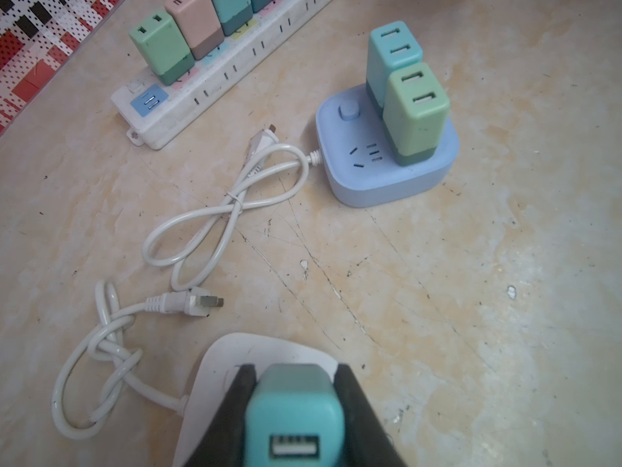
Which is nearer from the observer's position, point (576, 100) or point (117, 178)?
point (576, 100)

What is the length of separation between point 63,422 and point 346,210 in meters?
0.27

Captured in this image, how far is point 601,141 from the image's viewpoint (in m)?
0.22

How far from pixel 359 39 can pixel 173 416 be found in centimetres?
37.7

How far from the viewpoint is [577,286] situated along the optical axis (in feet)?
0.60

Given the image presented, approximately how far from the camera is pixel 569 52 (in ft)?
0.82

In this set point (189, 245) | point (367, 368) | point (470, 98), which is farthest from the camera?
point (470, 98)

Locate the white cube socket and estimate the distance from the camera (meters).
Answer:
(215, 364), 0.163 meters

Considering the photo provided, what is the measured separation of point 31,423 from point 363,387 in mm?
254

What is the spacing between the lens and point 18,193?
28.1cm

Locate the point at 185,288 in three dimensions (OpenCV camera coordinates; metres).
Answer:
(-0.103, 0.042, 0.208)

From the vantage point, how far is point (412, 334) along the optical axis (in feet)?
0.60

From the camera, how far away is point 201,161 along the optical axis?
0.859 ft

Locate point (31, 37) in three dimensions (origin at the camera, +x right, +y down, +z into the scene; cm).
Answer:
(-43.5, -28.5, 37.4)

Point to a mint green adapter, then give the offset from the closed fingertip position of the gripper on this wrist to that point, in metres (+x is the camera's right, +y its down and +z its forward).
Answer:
(414, 109), offset (0.066, -0.117, 0.061)

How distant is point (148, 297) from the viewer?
7.68 inches

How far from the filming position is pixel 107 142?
0.29 metres

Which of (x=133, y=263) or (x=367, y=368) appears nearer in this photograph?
(x=367, y=368)

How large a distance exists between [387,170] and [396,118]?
0.04 m

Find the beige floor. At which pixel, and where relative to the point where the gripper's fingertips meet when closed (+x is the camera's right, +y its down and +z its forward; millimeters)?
[481,304], offset (120, -5, 89)
